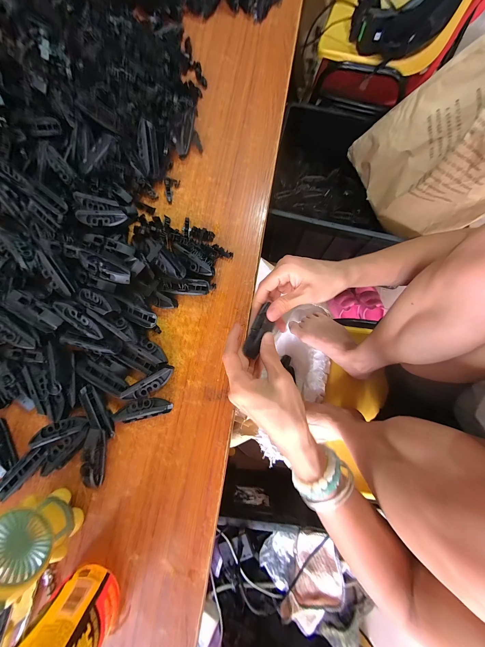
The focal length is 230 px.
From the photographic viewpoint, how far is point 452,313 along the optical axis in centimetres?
20.5

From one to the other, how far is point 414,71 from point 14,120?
98.2 cm

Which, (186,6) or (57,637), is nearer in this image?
(57,637)

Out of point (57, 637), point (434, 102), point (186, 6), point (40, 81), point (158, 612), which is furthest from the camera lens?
point (434, 102)

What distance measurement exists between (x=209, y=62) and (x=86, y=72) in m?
0.209

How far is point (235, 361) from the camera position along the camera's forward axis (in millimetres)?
236

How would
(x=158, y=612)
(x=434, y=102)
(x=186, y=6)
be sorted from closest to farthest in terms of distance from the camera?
1. (x=158, y=612)
2. (x=186, y=6)
3. (x=434, y=102)

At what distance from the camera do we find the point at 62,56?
0.324 meters

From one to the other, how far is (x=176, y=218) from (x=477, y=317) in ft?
1.225

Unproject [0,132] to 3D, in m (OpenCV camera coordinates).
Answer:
(-0.362, -0.286, 0.342)

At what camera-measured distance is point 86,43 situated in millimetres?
321

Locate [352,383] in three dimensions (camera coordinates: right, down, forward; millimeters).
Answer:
(238, 129, 497)

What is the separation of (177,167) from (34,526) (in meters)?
0.486

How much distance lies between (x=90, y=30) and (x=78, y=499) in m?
0.642

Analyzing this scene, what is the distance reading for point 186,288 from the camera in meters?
0.311

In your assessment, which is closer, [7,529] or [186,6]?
[7,529]

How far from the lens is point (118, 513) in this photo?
0.912 ft

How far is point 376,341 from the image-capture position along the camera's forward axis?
0.349m

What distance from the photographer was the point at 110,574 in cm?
26.1

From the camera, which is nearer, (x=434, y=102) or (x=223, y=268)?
(x=223, y=268)

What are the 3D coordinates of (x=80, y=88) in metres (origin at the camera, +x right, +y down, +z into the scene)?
(-0.237, -0.343, 0.336)

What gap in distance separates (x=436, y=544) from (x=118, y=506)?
31.9cm

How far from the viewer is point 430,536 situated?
0.170 m
